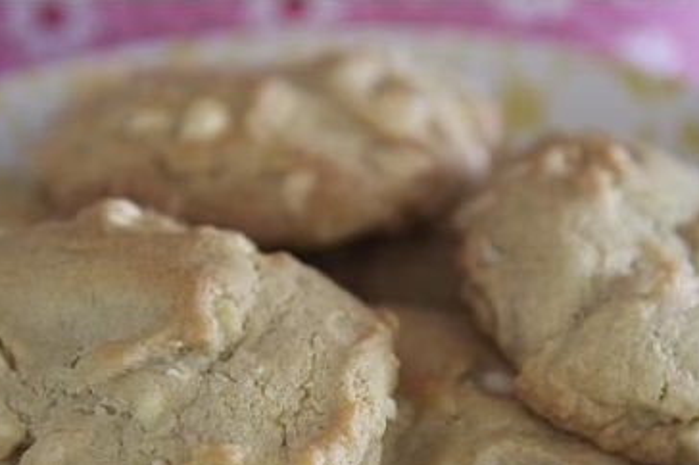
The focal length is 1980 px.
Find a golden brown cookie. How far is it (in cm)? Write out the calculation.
Position in the image: (275, 145)
Edge pixels: (37, 156), (494, 141)
Span in the image = sqrt((494 - 37)**2 + (156 - 141)**2) = 457 px
Actual span ~ 7.9 cm
Depth = focal length * actual span / span in the image = 1980 * 7.9 / 457 = 34.2 cm
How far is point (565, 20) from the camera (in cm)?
44.1
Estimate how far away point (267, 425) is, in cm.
27.6
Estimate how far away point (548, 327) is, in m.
0.296
